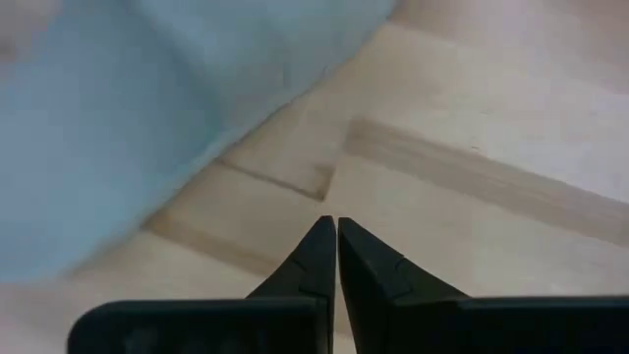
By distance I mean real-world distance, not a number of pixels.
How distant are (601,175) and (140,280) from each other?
8.82 inches

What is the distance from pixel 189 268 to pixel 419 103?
13.7cm

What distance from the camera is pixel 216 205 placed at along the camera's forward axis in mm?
158

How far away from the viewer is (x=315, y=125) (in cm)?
15.2

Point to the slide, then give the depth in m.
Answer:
[146,117], 0.157 m

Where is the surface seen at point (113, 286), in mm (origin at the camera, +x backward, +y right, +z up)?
(-164, -103, -57)

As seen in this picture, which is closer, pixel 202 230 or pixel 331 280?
pixel 331 280

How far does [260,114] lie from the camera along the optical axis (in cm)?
15.3

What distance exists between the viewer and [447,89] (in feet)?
0.479

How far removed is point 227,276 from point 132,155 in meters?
0.076

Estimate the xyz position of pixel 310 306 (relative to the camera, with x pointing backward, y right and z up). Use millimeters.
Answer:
(-35, 0, -14)

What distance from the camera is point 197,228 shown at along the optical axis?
15.9 cm

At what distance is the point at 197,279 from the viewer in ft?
0.523

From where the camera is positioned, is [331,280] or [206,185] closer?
[331,280]

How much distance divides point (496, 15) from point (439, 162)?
71 millimetres

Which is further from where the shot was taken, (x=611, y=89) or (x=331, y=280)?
(x=611, y=89)

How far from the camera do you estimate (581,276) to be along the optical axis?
0.143 metres

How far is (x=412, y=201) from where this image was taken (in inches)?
5.85
